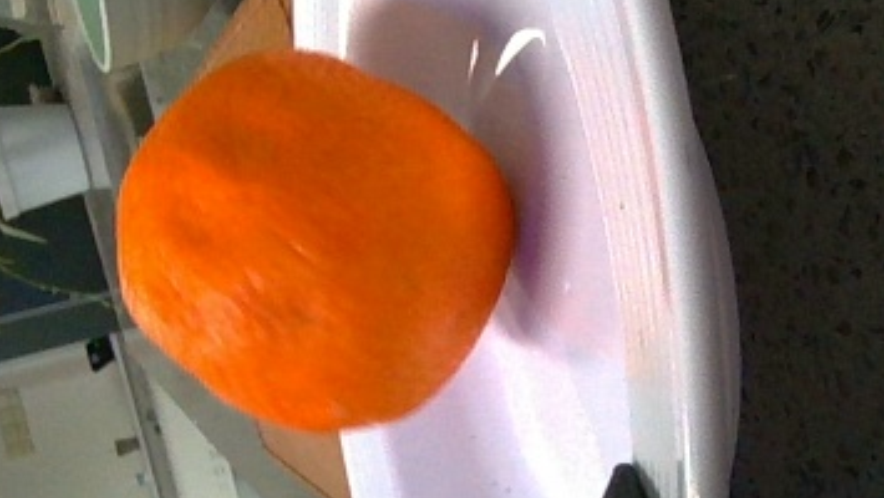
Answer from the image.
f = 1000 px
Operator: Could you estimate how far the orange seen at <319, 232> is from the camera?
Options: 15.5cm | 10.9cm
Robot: 15.5cm
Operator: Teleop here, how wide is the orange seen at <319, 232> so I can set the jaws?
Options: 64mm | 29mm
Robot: 64mm
